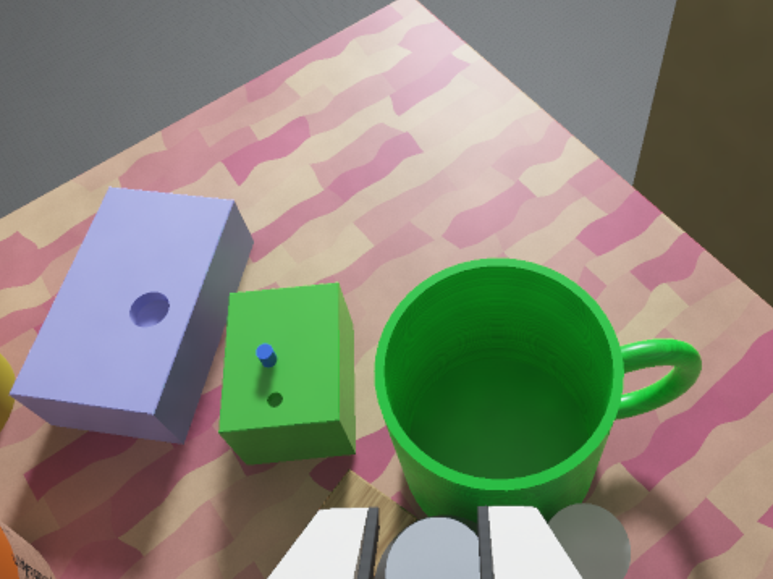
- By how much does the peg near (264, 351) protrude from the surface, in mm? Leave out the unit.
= 9
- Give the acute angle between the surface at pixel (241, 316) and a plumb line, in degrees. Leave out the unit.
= 90
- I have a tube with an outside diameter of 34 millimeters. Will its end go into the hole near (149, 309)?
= nope
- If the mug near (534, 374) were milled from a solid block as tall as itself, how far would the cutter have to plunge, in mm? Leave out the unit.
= 84
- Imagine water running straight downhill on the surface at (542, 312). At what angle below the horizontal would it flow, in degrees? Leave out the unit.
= 90
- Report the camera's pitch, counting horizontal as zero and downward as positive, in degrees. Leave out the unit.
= 60
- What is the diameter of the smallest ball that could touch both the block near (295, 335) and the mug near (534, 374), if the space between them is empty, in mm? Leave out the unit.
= 20
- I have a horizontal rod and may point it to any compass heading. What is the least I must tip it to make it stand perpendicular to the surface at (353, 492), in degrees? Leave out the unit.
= 90
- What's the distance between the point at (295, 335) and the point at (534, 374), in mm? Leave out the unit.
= 109
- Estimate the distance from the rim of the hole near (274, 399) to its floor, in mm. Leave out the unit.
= 5
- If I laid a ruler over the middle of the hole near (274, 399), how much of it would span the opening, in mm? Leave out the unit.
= 6
